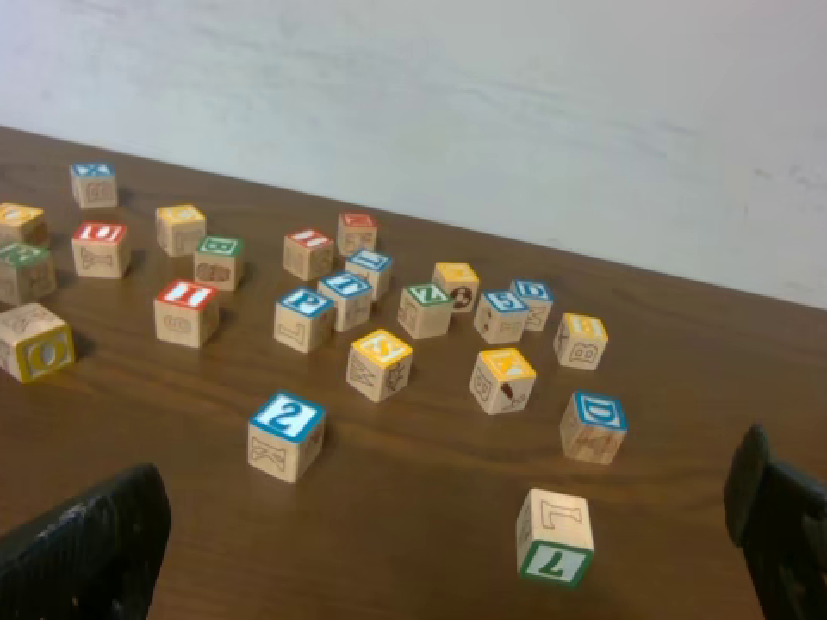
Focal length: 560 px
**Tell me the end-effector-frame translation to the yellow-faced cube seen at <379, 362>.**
3.9 cm left, 10.2 cm down, 22.7 cm forward

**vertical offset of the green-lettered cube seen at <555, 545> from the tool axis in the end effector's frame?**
13.9 cm down

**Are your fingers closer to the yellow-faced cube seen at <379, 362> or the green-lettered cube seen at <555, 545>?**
the green-lettered cube

